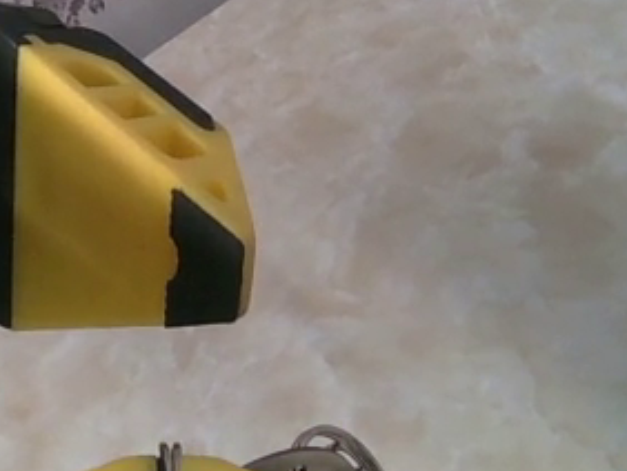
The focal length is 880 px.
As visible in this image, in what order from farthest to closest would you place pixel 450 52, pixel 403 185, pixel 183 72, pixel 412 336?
pixel 183 72
pixel 450 52
pixel 403 185
pixel 412 336

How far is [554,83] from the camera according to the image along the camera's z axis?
1.642ft

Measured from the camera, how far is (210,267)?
5.43 inches

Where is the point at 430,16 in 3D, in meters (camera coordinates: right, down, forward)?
(0.076, -0.145, 0.590)

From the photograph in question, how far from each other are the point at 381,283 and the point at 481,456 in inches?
4.20

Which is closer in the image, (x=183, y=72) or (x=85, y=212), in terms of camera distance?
(x=85, y=212)

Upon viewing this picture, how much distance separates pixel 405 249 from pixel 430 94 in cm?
12.2

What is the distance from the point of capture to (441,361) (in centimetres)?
40.0

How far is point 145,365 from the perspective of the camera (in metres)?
0.458

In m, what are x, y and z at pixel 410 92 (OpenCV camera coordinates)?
(0.057, -0.087, 0.541)

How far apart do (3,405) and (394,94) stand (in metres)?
0.294

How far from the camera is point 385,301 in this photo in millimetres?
435

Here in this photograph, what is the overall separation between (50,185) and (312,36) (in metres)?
0.493

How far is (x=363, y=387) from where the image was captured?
1.324 feet

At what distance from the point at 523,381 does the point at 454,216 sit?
105 mm

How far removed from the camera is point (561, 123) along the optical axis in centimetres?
47.7

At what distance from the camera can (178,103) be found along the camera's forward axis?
0.163 m

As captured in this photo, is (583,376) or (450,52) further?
(450,52)

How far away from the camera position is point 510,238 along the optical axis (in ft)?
1.427

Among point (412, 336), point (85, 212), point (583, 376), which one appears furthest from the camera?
point (412, 336)

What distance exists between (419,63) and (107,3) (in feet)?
0.978

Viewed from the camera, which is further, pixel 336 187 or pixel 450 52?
pixel 450 52

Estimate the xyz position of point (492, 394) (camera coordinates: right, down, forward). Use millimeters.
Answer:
(72, 64, 380)
